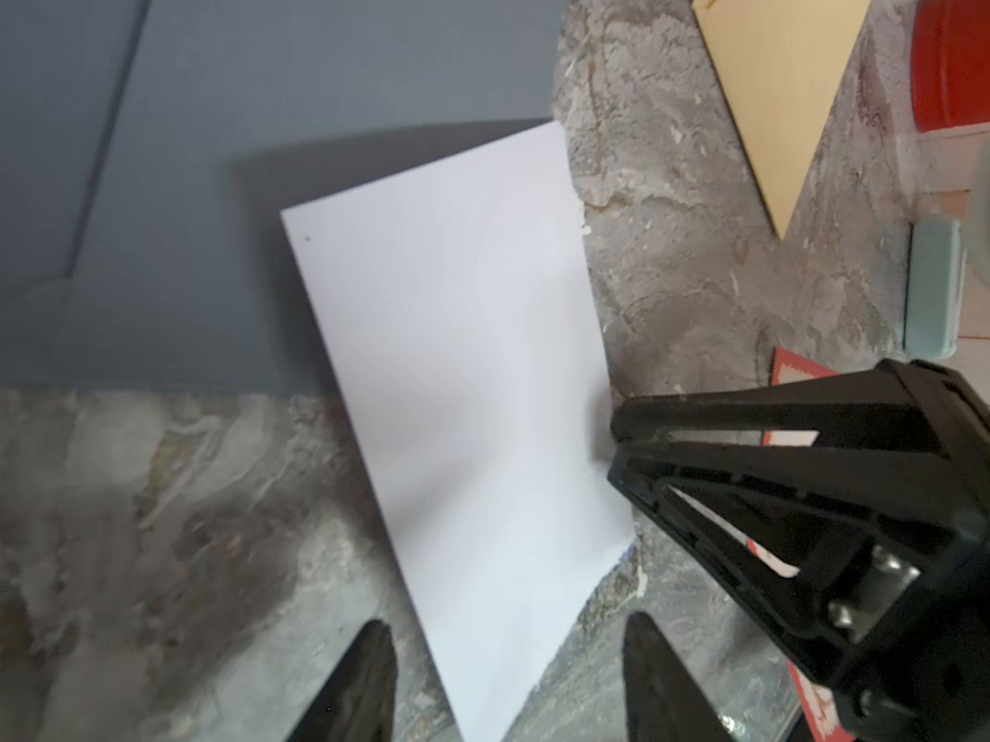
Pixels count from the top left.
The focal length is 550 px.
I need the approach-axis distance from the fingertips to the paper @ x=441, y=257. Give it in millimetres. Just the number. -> 52
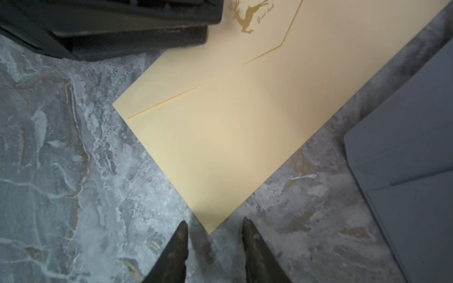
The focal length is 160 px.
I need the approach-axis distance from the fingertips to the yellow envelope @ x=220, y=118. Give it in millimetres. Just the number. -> 38
